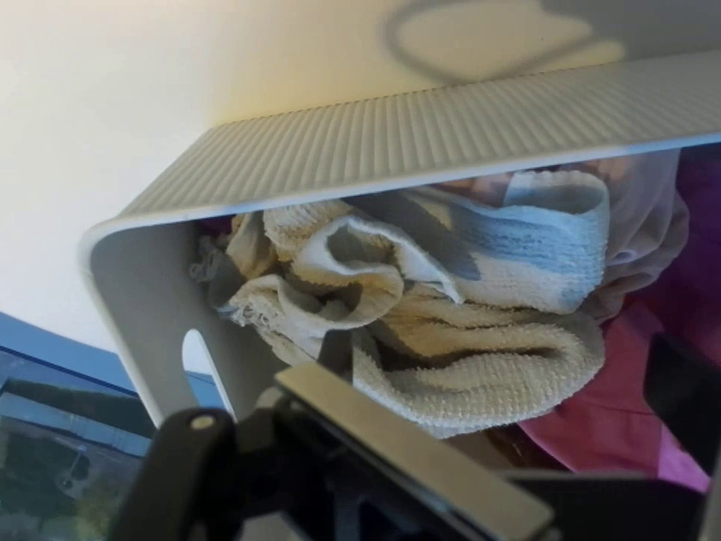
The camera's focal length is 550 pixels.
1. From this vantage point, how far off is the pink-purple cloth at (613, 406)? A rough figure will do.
Roughly 14 in from the viewpoint.
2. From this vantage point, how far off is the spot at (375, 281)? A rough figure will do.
Roughly 12 in from the viewpoint.
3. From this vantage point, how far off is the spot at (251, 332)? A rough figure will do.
Roughly 15 in from the viewpoint.
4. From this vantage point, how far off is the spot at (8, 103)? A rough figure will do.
Roughly 14 in from the viewpoint.
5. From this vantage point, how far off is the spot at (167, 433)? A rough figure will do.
Roughly 4 in from the viewpoint.
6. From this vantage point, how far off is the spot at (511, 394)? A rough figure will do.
Roughly 11 in from the viewpoint.
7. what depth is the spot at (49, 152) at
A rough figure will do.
I'd estimate 14 in.
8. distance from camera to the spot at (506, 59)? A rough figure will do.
I'd say 13 in.
